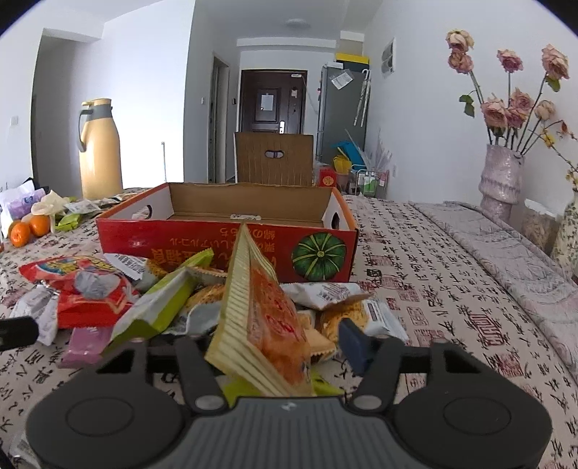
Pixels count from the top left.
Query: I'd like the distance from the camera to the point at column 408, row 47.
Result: Around 131.4cm.
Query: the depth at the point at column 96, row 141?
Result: Around 55.4cm.
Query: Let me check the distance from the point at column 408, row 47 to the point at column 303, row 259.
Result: Around 200.1cm.
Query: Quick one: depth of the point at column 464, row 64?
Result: Around 41.9cm.
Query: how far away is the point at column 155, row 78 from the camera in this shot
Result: Around 213.7cm.
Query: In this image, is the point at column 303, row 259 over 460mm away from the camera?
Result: No.
